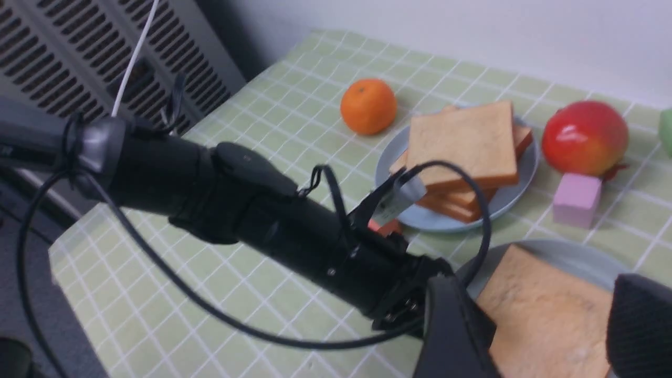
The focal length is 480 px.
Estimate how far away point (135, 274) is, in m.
0.661
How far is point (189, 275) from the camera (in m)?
0.620
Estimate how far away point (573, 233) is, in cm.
46.3
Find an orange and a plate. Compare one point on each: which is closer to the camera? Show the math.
Orange: at (367, 101), depth ≈ 62.5 cm
Plate: at (421, 218), depth ≈ 53.7 cm
Depths: 53.7 < 62.5
Closer: plate
